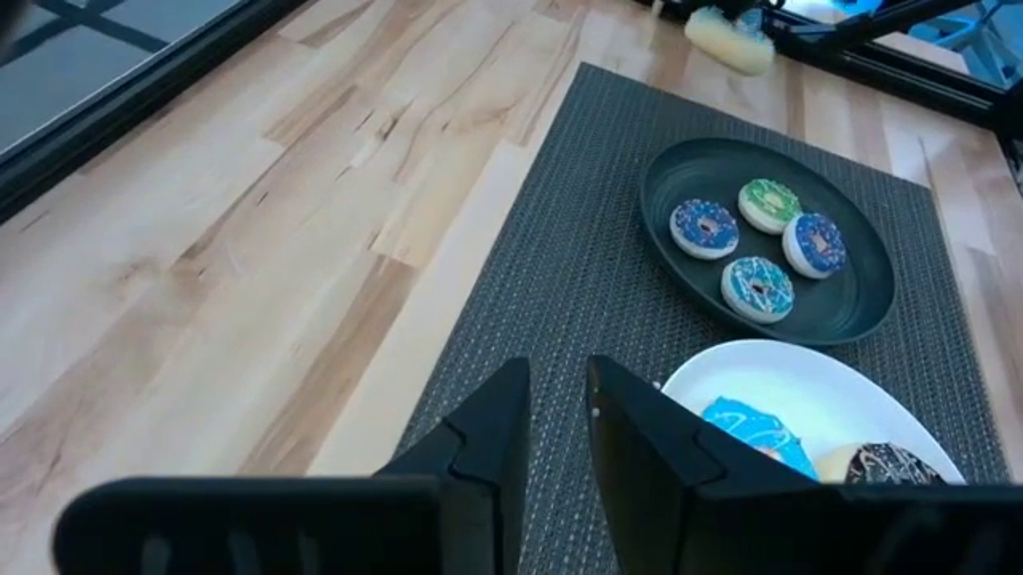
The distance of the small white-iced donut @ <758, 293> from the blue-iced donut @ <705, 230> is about 56 millimetres.
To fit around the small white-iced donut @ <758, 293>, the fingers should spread 48 millimetres.
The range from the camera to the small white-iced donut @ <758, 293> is 347 millimetres.
